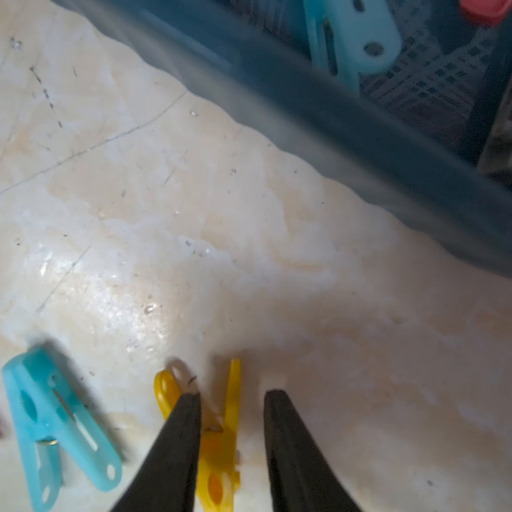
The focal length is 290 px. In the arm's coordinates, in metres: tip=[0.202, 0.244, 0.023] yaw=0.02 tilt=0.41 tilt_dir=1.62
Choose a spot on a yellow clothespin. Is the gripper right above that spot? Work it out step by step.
Yellow clothespin: at (219, 478)
Spot straight below the gripper: (229, 394)
Error right in the image ≈ -0.003 m
Error up in the image ≈ -0.023 m
Image right, in the arm's axes = (cos(yaw), sin(yaw)) = (cos(0.02), sin(0.02)) = (1.000, 0.020)
Image up, in the arm's axes = (-sin(yaw), cos(yaw)) = (-0.020, 1.000)
Move = error right · image right + error up · image up = -0.003 · (1.000, 0.020) + (-0.023) · (-0.020, 1.000) = (-0.003, -0.023) m
Goal = tip + move = (0.202, 0.244) + (-0.003, -0.023) = (0.199, 0.221) m
Length of the move = √((-0.003)² + (-0.023)²) = 0.023 m
Lined up (within 0.02 m)? 0.023 ≥ 0.02, so no
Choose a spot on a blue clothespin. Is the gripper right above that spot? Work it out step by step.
Blue clothespin: at (51, 418)
Spot straight below the gripper: (229, 394)
Error right in the image ≈ -0.062 m
Error up in the image ≈ -0.004 m
Image right, in the arm's axes = (cos(yaw), sin(yaw)) = (cos(0.02), sin(0.02)) = (1.000, 0.020)
Image up, in the arm's axes = (-sin(yaw), cos(yaw)) = (-0.020, 1.000)
Move = error right · image right + error up · image up = -0.062 · (1.000, 0.020) + (-0.004) · (-0.020, 1.000) = (-0.062, -0.005) m
Goal = tip + move = (0.202, 0.244) + (-0.062, -0.005) = (0.140, 0.239) m
Length of the move = √((-0.062)² + (-0.005)²) = 0.062 m
Lined up (within 0.02 m)? 0.062 ≥ 0.02, so no
